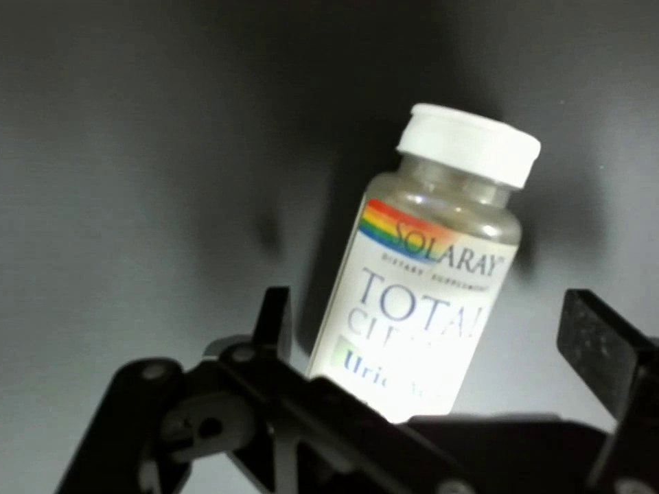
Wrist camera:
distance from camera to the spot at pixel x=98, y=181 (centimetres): 18.8
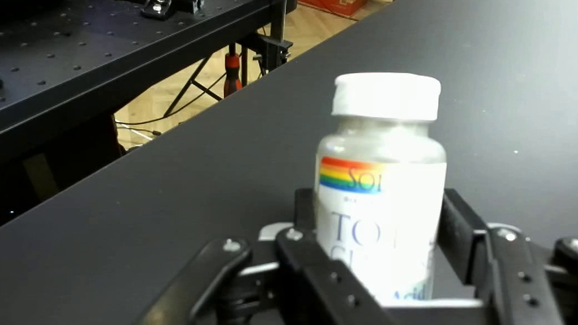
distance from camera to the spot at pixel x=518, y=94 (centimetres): 37.6
